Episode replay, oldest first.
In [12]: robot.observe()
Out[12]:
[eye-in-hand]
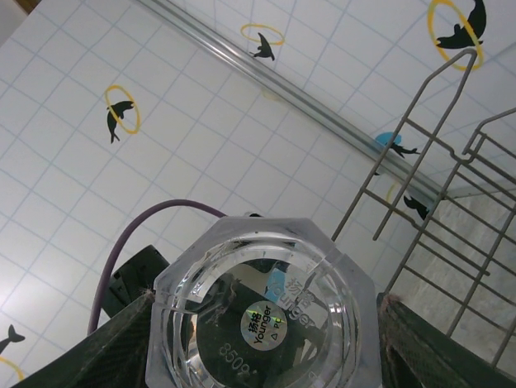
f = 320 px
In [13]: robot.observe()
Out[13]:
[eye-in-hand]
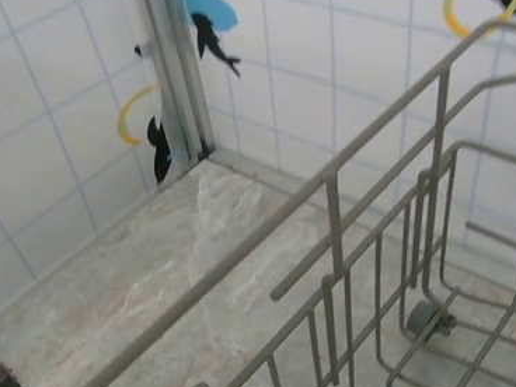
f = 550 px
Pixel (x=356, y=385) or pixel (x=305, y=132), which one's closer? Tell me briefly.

Pixel (x=356, y=385) is nearer the lens.

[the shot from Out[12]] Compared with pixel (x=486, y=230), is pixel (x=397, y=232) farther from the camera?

Yep

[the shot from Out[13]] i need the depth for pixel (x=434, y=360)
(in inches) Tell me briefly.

16.0 inches.

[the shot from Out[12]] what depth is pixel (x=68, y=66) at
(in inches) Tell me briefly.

Roughly 26.7 inches.

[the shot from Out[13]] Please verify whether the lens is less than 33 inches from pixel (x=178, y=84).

Yep

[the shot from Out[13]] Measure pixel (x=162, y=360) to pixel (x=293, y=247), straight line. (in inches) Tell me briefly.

Around 6.1 inches, point to point.

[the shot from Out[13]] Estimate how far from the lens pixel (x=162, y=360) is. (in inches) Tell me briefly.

I'd estimate 17.4 inches.

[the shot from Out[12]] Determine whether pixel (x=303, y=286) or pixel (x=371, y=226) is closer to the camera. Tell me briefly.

Pixel (x=303, y=286) is closer to the camera.

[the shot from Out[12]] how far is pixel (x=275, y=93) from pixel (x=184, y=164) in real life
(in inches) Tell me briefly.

About 9.9 inches apart.

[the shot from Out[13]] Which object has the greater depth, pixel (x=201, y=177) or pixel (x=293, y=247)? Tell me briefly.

pixel (x=201, y=177)

